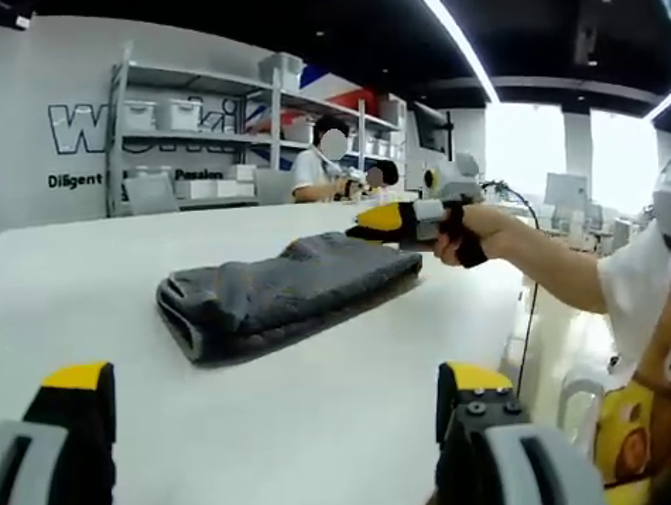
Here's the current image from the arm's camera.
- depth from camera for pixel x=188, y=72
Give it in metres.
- 1.878 metres
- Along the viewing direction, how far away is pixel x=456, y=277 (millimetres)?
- 491 millimetres
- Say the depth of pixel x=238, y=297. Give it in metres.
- 0.282 metres
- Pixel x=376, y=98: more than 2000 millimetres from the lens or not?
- Yes
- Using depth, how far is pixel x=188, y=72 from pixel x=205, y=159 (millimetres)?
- 887 millimetres
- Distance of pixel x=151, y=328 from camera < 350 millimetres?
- Yes
